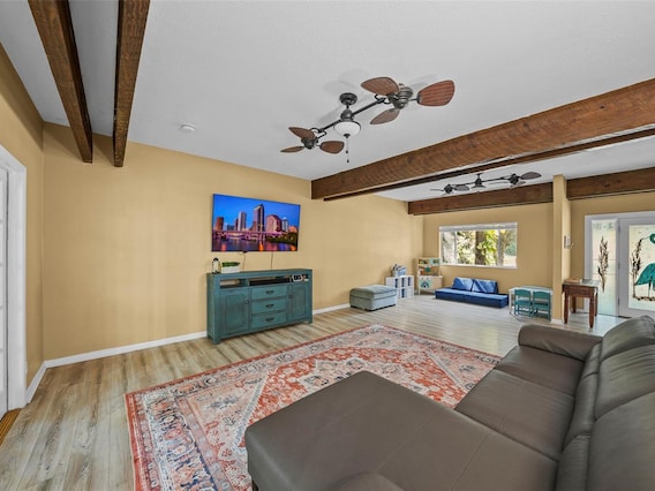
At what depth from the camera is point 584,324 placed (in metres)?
4.66

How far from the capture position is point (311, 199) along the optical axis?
5589 millimetres

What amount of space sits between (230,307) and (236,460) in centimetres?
240

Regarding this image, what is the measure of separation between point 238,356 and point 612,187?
6.58 metres

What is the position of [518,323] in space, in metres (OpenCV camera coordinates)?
(3.40, 1.38, 4.82)

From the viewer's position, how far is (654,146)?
3415mm

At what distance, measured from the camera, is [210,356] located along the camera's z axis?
138 inches

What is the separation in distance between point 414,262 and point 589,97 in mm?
6181

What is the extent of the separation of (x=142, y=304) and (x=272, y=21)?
361cm

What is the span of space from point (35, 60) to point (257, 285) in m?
3.15

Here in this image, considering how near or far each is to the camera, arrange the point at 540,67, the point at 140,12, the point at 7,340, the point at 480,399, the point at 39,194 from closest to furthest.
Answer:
1. the point at 140,12
2. the point at 480,399
3. the point at 540,67
4. the point at 7,340
5. the point at 39,194

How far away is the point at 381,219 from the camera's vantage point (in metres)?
7.10

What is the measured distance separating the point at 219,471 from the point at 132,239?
121 inches

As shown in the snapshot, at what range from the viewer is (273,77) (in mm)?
2257

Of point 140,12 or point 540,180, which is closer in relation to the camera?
point 140,12

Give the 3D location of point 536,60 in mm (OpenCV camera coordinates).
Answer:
(1498, -1322, 1931)

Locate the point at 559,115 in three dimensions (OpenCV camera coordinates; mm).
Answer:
(2156, -1202, 2493)

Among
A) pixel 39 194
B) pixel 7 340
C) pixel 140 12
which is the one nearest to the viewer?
pixel 140 12

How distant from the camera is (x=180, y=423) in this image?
7.22ft

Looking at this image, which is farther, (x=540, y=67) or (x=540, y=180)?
(x=540, y=180)

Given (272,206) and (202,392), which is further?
(272,206)

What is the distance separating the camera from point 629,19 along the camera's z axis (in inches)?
61.3

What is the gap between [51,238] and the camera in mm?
3238
